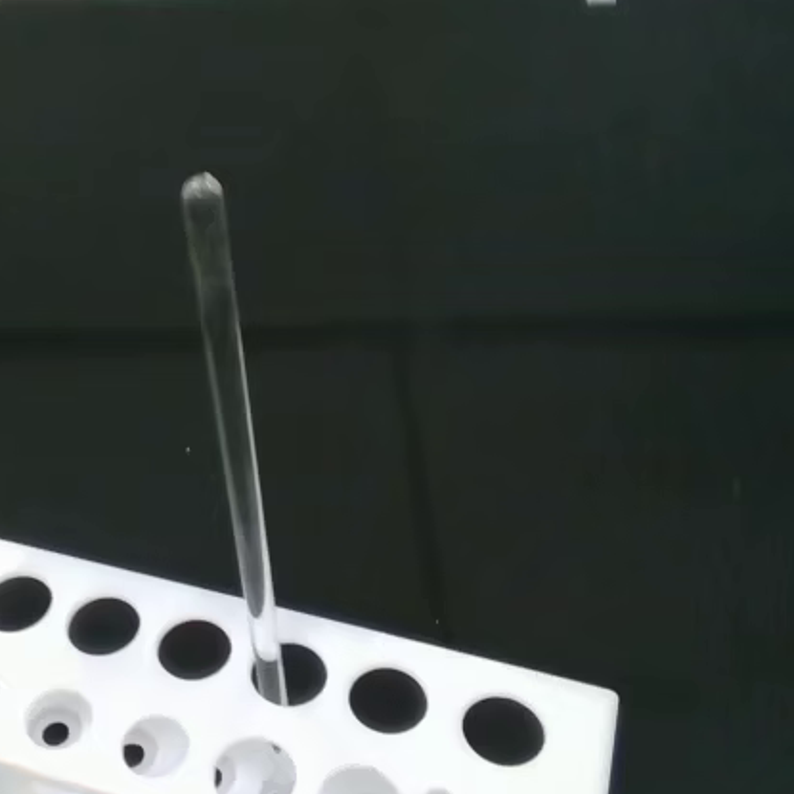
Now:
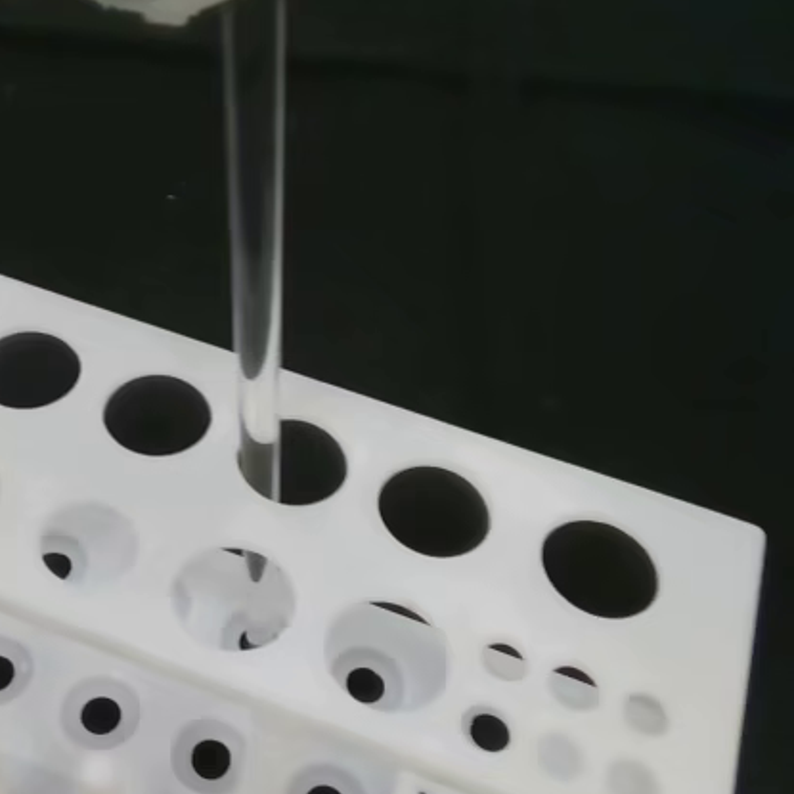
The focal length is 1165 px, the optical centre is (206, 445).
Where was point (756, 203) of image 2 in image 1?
[650, 404]
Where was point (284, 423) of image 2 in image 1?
[282, 646]
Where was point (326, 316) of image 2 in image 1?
[319, 533]
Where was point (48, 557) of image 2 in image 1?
[126, 752]
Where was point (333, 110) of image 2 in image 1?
[311, 363]
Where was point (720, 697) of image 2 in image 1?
out of view
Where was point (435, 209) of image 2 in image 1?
[396, 436]
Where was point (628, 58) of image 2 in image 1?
[540, 293]
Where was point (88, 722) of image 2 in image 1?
out of view
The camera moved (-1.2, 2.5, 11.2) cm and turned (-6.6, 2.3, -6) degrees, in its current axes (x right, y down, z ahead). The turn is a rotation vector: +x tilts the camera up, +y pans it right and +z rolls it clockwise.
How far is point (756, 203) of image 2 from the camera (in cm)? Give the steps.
Same point in image 1: (650, 404)
Lens distortion: small
With the camera's turn undone = (650, 404) rotated by (6.6, -2.3, 6) degrees = (610, 315)
Shift in x = 610 − 756 = -146 px
Pixels from centre = 610 − 206 = 404 px
Depth = (focal length × move right − pixels from centre × move ahead) ÷ shift = (1165 × (-1.2) − 404 × 11.2) ÷ (-146) = (-1398 − 4524.8) ÷ (-146) = -5922.8 ÷ (-146) = 40.6 cm
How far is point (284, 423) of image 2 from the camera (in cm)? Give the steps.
Same point in image 1: (282, 646)
Lens distortion: small
With the camera's turn undone = (282, 646) rotated by (6.6, -2.3, 6) degrees = (220, 514)
Shift in y = 514 − 423 = 91 px
Pixels from centre = 514 − 445 = 69 px
Depth = (focal length × move down − pixels from centre × move ahead) ÷ shift = (1165 × 2.5 − 69 × 11.2) ÷ 91 = (2912.5 − 772.8) ÷ 91 = 2139.7 ÷ 91 = 23.5 cm
